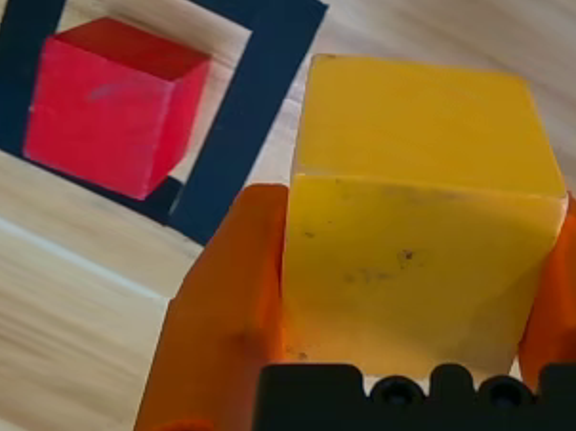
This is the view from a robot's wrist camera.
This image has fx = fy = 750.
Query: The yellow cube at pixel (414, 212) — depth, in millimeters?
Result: It's roughly 120 millimeters from the lens.
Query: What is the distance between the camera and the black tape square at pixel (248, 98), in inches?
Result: It's roughly 10.2 inches from the lens.
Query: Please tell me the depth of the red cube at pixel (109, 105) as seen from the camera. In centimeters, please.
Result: About 22.1 centimeters.
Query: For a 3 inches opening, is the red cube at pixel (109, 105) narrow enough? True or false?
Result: True.
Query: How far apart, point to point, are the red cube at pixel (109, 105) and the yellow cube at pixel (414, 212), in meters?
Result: 0.134 meters
